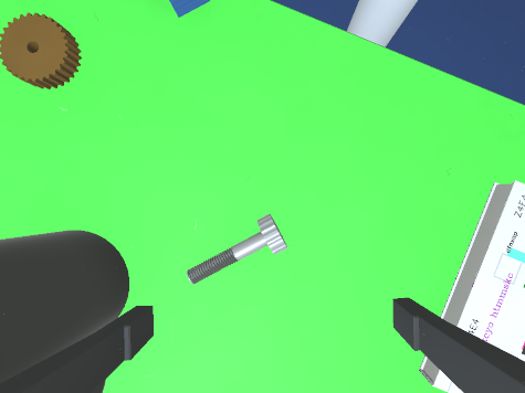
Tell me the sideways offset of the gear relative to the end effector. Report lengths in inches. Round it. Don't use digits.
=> Left by seven inches.
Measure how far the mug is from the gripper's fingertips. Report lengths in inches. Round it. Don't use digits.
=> Five inches.
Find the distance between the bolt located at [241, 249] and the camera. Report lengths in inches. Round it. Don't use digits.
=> Eight inches.
